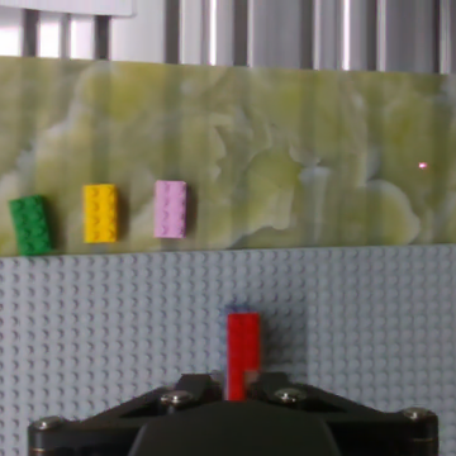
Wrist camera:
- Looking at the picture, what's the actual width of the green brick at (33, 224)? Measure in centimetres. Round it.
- approximately 2 centimetres
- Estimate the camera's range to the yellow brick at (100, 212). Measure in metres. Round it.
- approximately 0.31 metres
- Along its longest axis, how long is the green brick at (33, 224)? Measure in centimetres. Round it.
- approximately 3 centimetres
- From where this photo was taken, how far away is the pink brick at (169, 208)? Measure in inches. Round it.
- approximately 12 inches
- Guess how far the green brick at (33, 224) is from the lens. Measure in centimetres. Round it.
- approximately 31 centimetres
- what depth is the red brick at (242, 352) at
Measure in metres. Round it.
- approximately 0.29 metres
